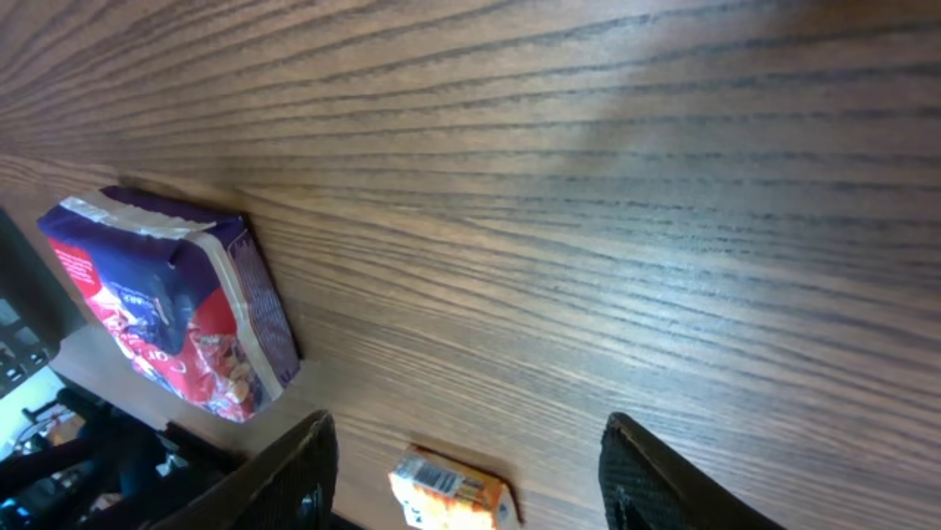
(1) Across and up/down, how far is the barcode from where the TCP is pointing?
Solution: left 0.7 inches, down 6.4 inches
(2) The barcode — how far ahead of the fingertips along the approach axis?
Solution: 5.2 inches
